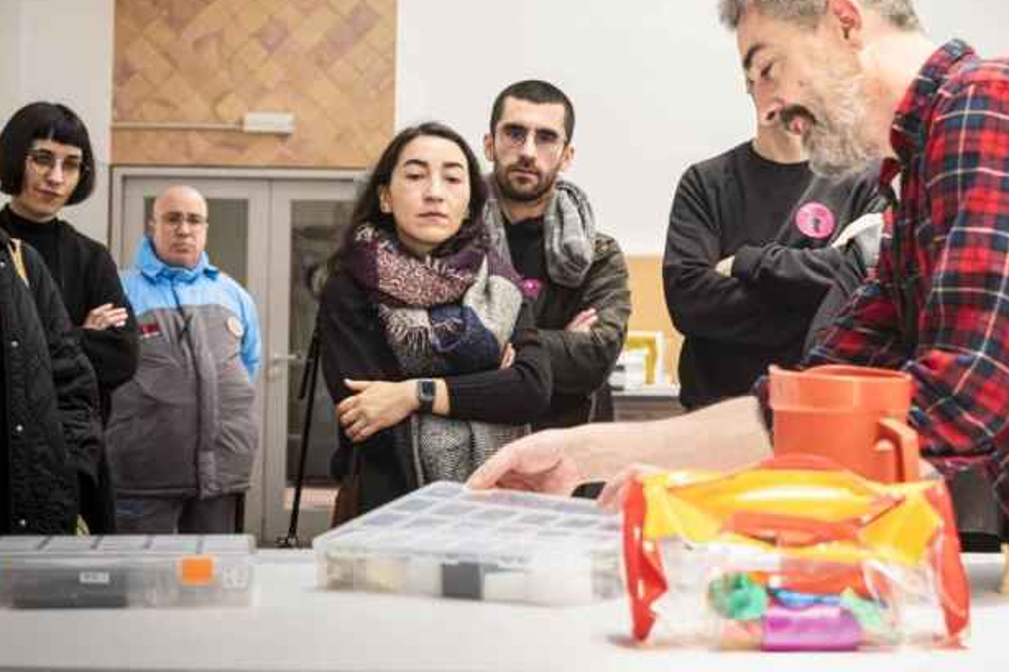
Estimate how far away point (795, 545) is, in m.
0.98
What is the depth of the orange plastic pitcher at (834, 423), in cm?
110.2
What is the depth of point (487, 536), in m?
1.18
